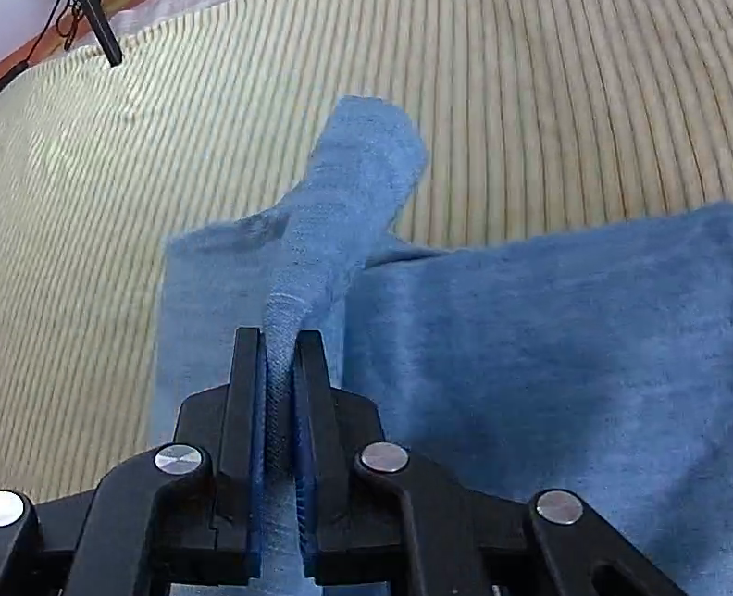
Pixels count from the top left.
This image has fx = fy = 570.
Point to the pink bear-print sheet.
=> This photo doesn't show any pink bear-print sheet.
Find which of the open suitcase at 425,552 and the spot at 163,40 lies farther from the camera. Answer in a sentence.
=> I'd need a view that shows the open suitcase, and this one doesn't.
Looking at this photo, would you say the spot at 476,62 is nearer to the camera than the spot at 554,193? Reply YES or NO.
=> NO
